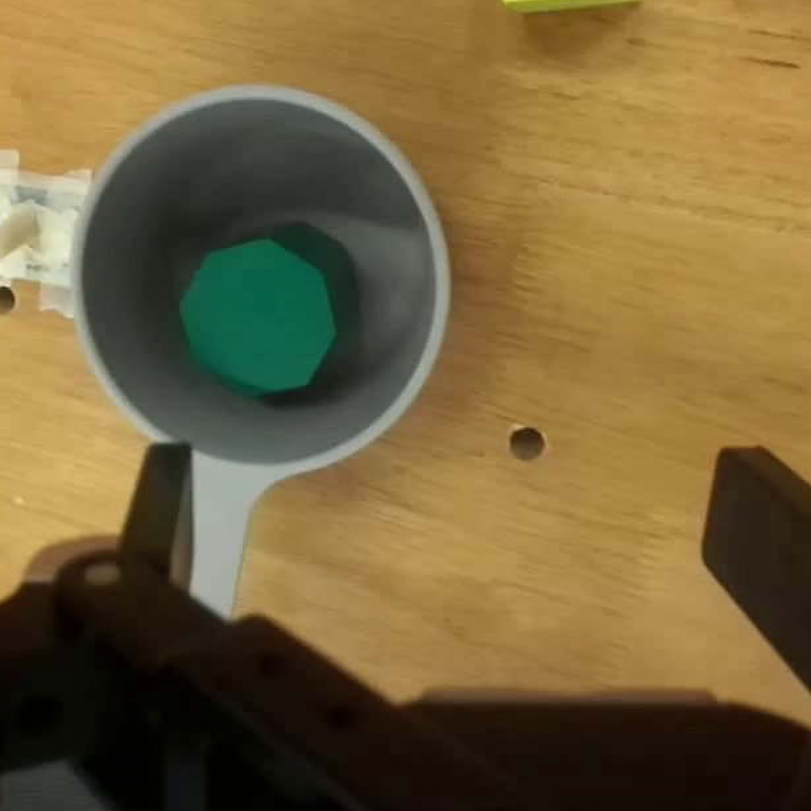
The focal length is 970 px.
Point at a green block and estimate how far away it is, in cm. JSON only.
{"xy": [272, 289], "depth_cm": 22.8}
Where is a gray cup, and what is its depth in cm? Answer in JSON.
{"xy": [255, 157], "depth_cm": 24.4}
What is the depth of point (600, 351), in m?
0.256
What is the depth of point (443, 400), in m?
0.268
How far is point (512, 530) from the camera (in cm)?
27.3
